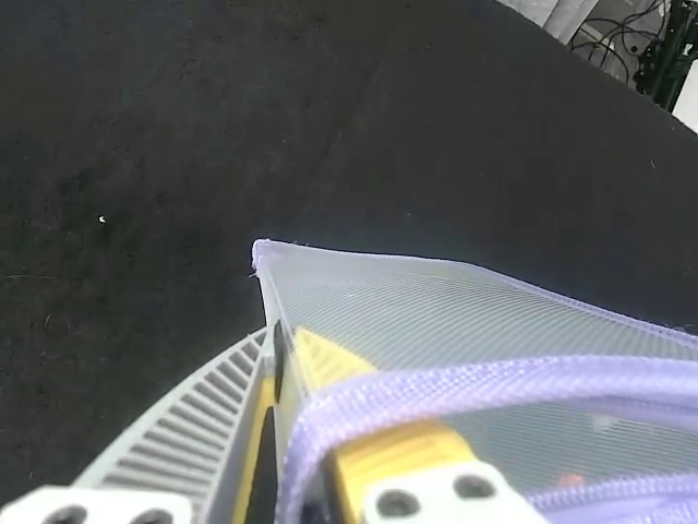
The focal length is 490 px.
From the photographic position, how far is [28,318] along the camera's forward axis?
24.8cm

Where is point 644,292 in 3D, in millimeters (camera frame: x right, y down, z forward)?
(187, 22, 303)

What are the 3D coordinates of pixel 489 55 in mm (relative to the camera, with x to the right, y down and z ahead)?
(91, -120, 298)

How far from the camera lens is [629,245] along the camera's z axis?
0.304 metres

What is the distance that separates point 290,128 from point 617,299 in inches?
8.63

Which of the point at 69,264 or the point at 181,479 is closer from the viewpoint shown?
the point at 181,479

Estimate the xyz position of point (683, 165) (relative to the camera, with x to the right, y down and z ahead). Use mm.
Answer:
(219, -57, 314)

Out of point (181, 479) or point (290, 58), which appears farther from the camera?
point (290, 58)

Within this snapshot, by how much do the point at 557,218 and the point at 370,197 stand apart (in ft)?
0.378

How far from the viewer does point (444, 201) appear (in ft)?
0.942

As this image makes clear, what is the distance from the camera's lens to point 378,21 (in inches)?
11.38

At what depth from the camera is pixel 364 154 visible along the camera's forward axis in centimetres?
28.2

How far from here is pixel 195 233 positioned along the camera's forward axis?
264mm

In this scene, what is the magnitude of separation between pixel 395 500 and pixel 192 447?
1.53 inches

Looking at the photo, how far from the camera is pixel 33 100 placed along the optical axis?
256mm

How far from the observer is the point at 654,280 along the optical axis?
1.002ft

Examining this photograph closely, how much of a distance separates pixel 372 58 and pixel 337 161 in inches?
2.53

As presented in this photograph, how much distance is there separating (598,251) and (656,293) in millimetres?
46

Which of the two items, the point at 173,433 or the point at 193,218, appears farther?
the point at 193,218

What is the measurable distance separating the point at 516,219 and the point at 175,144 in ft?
0.649

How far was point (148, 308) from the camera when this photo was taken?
0.257 meters
